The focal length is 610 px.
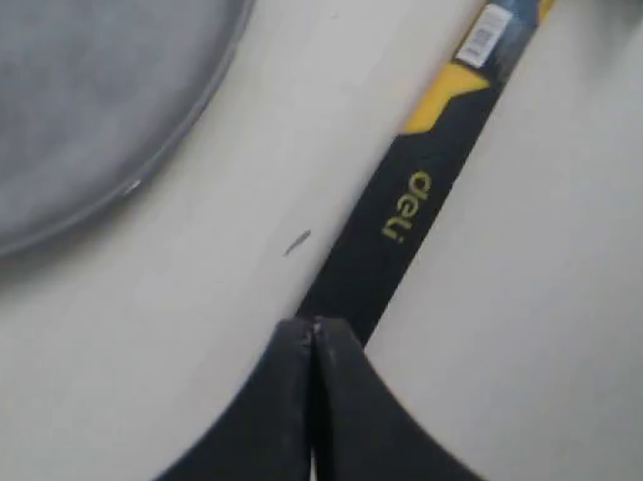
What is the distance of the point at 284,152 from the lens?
244 millimetres

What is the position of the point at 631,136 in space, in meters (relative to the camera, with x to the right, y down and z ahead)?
(0.130, -0.044, 0.260)

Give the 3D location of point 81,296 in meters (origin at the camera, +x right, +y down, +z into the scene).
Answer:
(-0.093, 0.022, 0.239)

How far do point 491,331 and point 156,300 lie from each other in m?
0.138

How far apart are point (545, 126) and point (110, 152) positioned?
176 millimetres

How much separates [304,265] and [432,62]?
9.8cm

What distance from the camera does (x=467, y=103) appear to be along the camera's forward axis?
229 mm

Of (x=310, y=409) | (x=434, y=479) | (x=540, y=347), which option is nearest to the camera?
(x=434, y=479)

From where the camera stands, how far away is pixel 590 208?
0.856ft

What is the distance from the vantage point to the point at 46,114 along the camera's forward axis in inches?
8.96

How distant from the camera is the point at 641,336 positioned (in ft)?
0.881

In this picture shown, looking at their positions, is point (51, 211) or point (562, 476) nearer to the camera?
point (51, 211)

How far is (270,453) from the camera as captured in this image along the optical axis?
7.4cm

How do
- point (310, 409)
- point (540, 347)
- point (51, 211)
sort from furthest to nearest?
point (540, 347)
point (51, 211)
point (310, 409)

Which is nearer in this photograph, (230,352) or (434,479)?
(434,479)

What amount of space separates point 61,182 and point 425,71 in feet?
0.489

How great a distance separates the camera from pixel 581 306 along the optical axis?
0.867 feet

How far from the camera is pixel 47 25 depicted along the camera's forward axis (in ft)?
0.740

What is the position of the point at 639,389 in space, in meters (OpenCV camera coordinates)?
(0.135, 0.063, 0.271)

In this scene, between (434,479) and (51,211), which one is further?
(51,211)

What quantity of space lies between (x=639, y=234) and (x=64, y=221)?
233mm

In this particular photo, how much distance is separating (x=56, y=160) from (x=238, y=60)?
79 mm

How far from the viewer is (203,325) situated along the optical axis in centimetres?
24.6
